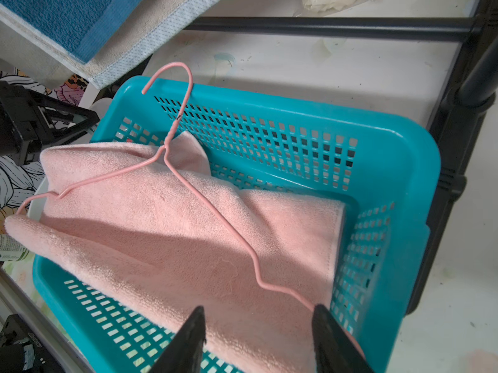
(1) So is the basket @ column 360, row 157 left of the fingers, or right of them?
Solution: Right for the basket @ column 360, row 157.
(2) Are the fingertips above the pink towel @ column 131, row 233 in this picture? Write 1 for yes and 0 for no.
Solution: 0.
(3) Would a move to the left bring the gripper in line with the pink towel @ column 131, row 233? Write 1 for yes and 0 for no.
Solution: 1
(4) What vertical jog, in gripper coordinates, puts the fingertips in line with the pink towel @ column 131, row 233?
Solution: It's 6.2 cm down in the gripper's frame.
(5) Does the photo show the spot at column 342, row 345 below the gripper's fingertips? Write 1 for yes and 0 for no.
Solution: 1.
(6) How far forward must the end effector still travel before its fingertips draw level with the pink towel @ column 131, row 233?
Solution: 14.0 cm ahead.
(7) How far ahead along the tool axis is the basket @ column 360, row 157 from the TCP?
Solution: 10.6 cm more.
